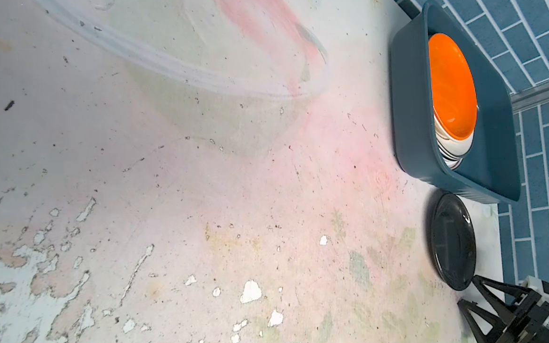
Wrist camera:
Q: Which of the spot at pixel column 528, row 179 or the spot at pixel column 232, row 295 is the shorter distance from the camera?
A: the spot at pixel column 232, row 295
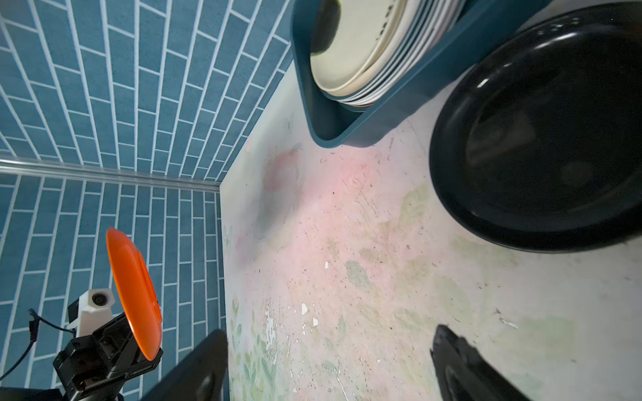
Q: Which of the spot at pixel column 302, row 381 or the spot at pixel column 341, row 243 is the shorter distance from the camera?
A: the spot at pixel column 341, row 243
